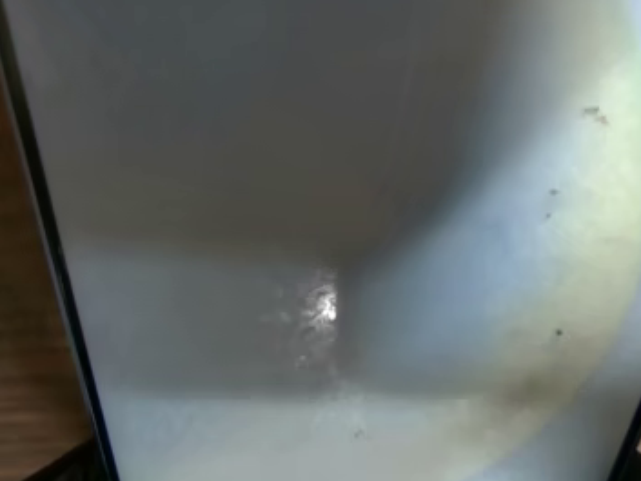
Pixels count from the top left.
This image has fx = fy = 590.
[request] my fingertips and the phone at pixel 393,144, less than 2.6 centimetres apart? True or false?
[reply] false
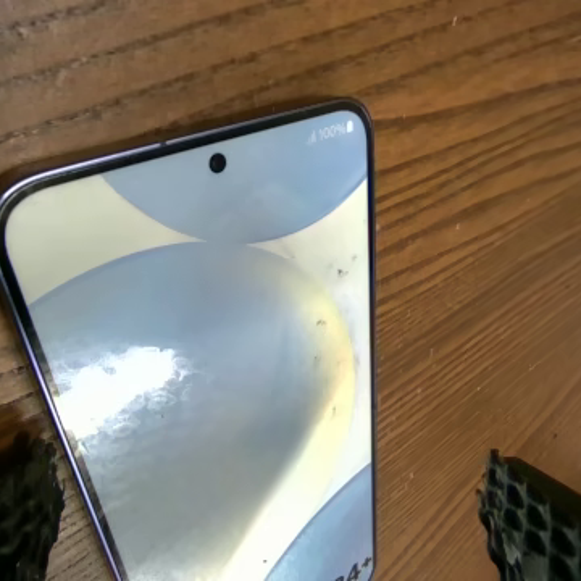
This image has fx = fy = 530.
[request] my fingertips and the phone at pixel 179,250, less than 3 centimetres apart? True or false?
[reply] false
